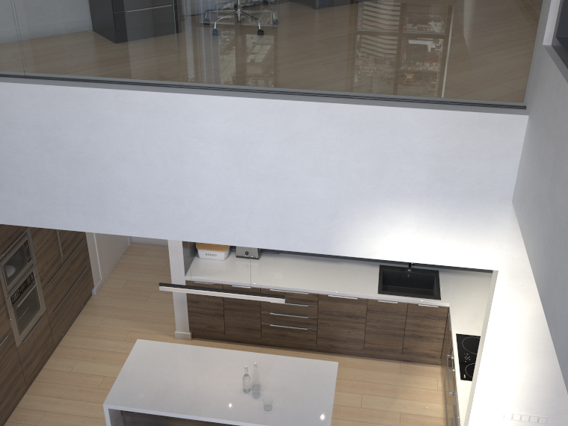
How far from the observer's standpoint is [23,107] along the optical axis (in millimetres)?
4160

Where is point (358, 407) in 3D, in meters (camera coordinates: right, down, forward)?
(0.73, 1.90, 6.52)

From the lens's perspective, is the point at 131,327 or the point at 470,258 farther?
the point at 131,327

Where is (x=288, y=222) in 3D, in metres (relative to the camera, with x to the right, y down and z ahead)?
(0.03, 0.06, 4.27)

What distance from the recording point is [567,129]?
2.89 meters

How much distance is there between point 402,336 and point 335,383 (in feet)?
4.83

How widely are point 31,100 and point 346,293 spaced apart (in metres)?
3.72

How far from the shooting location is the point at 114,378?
6.85 m

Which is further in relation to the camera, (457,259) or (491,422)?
(491,422)

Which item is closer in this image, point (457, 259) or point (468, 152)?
point (468, 152)

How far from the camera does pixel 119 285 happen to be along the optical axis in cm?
821

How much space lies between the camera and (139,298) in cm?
799

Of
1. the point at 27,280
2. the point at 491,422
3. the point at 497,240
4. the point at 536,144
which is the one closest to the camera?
the point at 536,144

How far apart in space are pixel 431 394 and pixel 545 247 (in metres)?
3.94

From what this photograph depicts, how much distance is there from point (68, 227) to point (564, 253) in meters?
3.21

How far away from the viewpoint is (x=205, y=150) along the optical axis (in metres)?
4.11

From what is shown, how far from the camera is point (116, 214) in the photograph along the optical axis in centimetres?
446

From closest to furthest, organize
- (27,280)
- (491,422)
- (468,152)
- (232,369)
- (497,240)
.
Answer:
(468,152)
(497,240)
(491,422)
(232,369)
(27,280)

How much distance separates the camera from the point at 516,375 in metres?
4.59

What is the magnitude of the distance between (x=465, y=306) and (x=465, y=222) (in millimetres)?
2689

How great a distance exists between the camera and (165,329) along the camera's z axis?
7.50 m

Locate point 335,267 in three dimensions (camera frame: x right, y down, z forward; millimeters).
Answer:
(554, 584, 7083)

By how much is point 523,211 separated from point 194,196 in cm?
200
